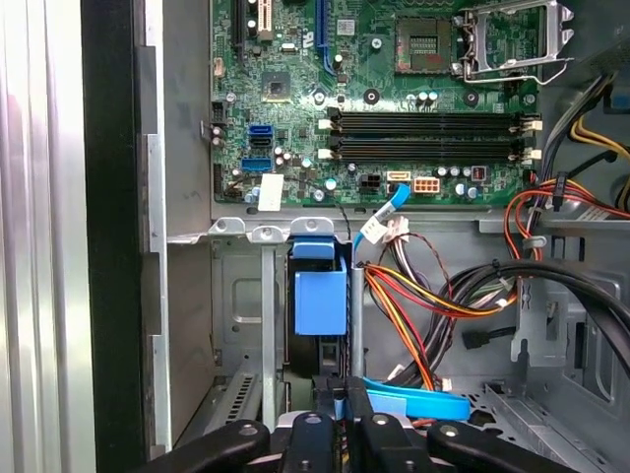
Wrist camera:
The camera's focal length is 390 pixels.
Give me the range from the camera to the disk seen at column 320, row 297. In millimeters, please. It's roughly 158 millimeters from the lens.
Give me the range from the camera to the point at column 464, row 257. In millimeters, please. It's roughly 309 millimeters from the lens.
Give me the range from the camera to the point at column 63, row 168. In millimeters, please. It's roughly 313 millimeters from the lens.
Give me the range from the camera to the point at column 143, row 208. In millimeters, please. It's roughly 144 millimeters from the lens.
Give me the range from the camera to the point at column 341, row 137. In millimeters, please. It's roughly 289 millimeters from the lens.
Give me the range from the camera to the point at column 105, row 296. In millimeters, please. It's roughly 142 millimeters from the lens.
